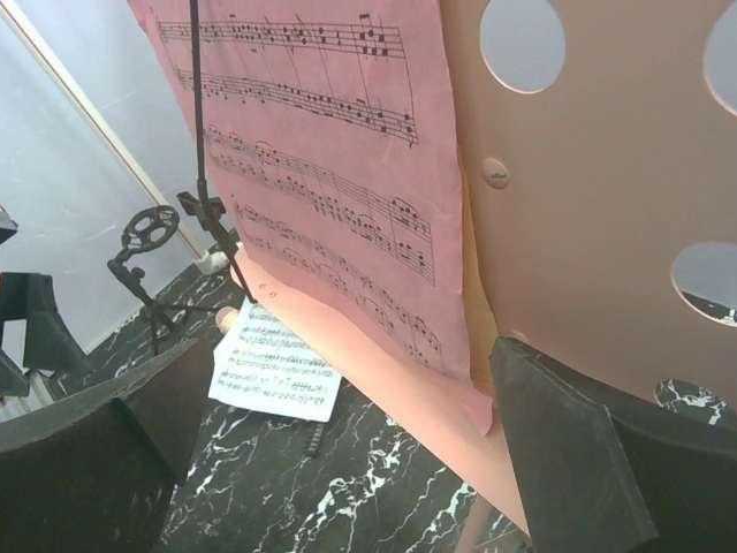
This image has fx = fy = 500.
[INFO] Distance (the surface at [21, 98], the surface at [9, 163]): 10.4 centimetres.
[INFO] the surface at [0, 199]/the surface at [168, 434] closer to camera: The surface at [168, 434].
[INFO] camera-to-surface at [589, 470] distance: 8.7 centimetres.
